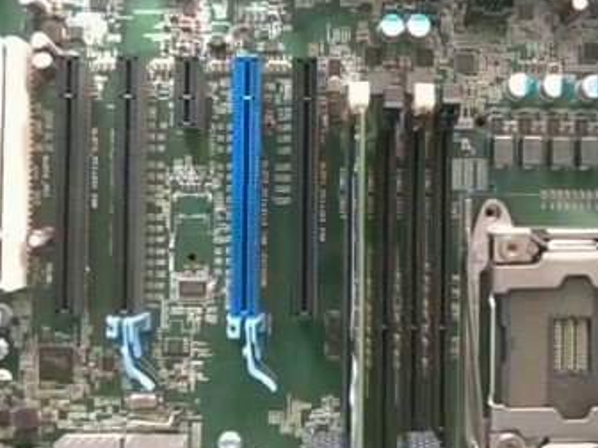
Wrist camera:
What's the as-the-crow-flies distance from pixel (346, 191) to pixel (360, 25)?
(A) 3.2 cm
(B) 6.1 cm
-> B
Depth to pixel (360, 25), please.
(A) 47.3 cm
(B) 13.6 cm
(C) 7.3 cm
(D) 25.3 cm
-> D
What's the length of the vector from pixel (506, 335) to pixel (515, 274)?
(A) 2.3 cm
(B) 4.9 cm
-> A
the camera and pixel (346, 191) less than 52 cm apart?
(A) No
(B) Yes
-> B
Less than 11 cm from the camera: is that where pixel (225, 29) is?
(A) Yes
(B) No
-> B
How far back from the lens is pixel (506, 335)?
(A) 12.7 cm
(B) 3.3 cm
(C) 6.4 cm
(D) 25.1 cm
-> D
